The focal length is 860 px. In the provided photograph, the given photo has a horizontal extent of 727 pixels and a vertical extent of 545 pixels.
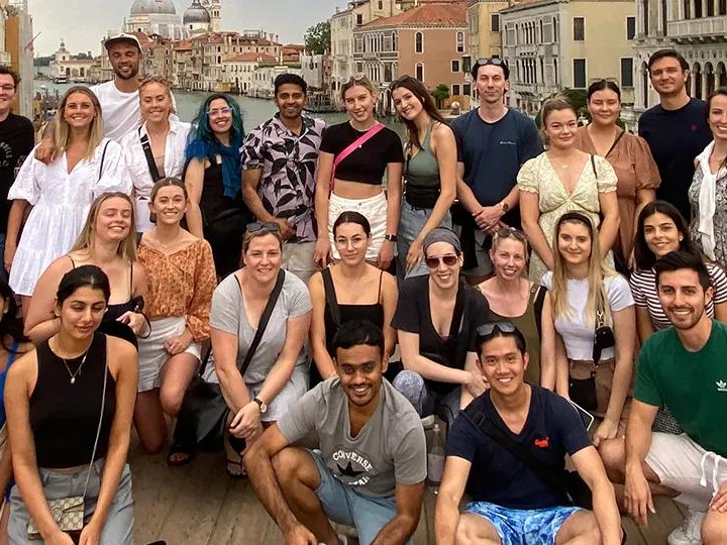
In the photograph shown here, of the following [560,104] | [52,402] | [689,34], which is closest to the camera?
[52,402]

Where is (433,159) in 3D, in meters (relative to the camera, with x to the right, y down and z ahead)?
(0.29, -0.47, 3.58)

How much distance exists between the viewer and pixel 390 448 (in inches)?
92.8

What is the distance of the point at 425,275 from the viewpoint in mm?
3106

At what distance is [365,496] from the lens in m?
2.48

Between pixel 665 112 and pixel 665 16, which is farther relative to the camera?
pixel 665 16

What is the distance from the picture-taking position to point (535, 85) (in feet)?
112

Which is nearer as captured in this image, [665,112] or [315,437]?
[315,437]

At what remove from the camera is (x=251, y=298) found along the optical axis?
2.95m

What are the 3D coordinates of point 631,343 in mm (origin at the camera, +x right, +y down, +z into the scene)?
(907, 241, 2904)

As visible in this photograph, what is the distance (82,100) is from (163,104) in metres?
0.34

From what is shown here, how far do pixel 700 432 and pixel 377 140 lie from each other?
177 centimetres

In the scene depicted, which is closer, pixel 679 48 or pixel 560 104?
pixel 560 104

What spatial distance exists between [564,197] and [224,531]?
1774 mm

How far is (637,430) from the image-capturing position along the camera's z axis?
2.52 meters

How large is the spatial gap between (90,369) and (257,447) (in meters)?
0.53

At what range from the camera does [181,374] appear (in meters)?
3.13

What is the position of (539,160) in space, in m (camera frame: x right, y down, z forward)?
(0.70, -0.44, 3.41)

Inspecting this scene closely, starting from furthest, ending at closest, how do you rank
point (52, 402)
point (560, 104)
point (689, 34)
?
1. point (689, 34)
2. point (560, 104)
3. point (52, 402)

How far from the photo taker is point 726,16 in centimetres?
1817

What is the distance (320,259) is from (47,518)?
5.62 feet

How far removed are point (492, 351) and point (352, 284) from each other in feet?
2.92

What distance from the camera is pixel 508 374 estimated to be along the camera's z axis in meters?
2.30
